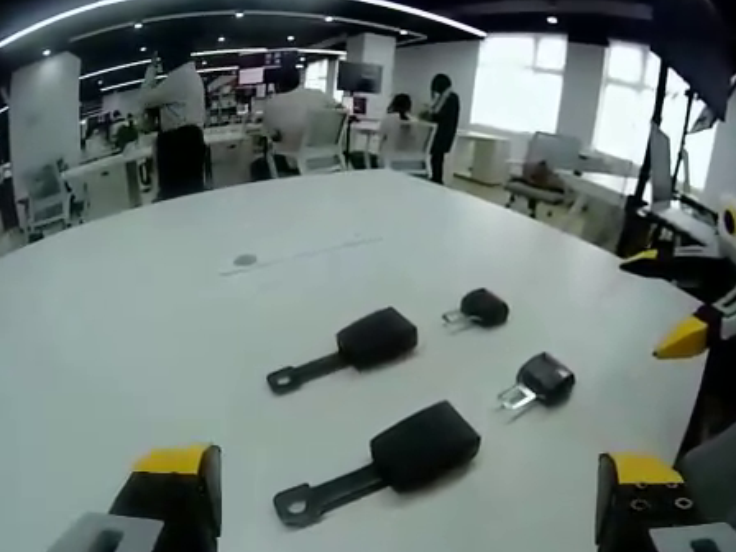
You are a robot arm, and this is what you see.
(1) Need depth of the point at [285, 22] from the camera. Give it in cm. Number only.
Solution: 504.5
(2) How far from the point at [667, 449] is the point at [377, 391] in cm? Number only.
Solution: 30.3
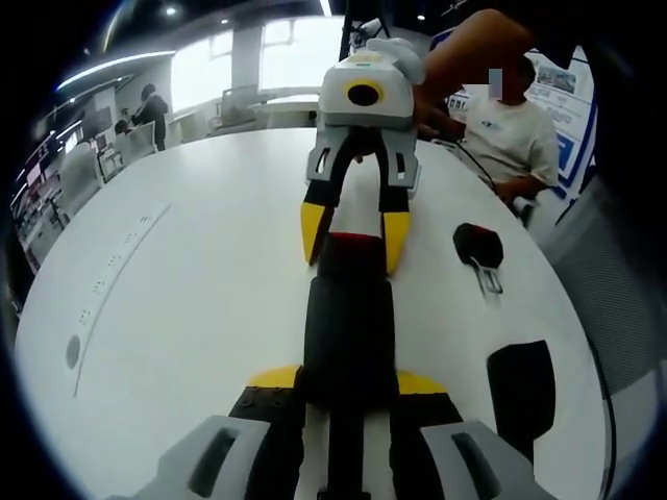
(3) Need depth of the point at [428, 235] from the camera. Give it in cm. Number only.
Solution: 24.0
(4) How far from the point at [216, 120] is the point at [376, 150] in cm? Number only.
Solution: 357.3
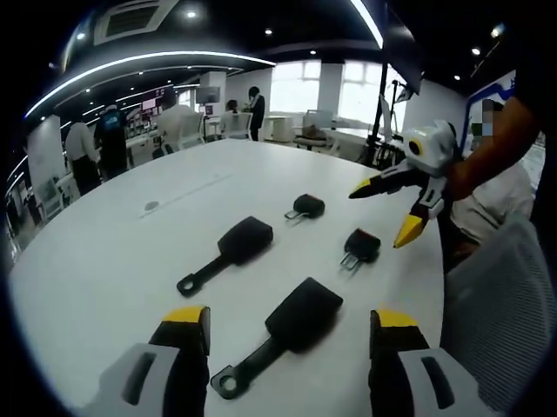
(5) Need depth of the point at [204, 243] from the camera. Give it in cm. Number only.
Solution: 27.6
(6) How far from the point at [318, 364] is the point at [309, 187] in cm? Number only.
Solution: 41.4
